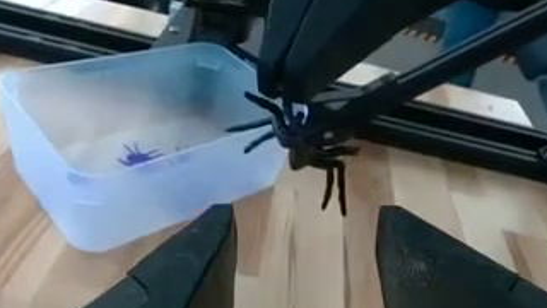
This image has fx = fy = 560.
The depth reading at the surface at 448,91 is 25.7 inches.
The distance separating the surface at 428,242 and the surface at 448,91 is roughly 23.6 inches.
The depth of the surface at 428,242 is 3.5 inches.
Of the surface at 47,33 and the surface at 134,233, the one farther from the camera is the surface at 47,33.
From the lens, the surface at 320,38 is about 4.1 inches away.
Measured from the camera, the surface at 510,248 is 17.1 inches away.
